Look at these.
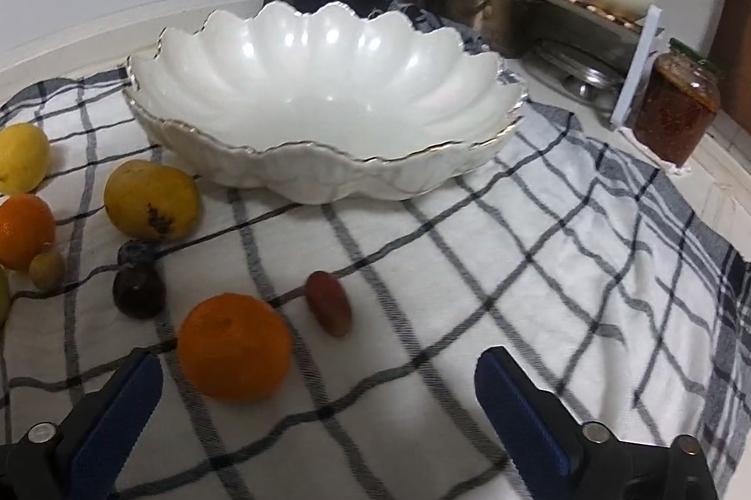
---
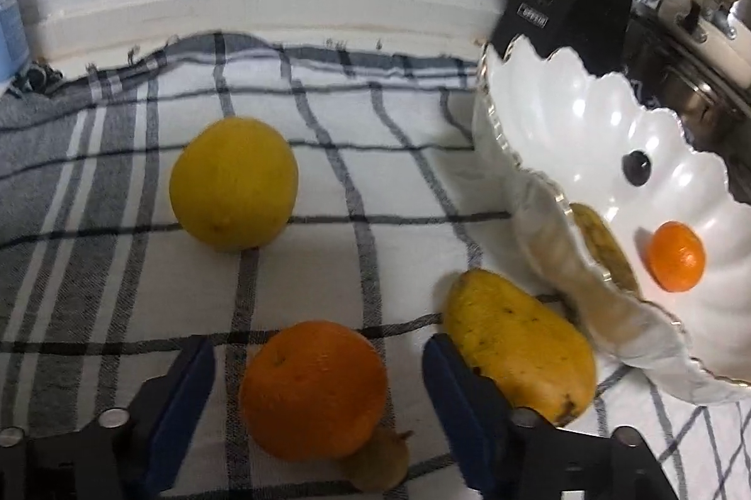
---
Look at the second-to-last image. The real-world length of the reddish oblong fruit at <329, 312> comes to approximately 1.3 inches.
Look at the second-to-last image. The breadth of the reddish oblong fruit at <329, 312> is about 0.7 inches.
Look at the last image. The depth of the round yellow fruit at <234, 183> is 5.6 inches.
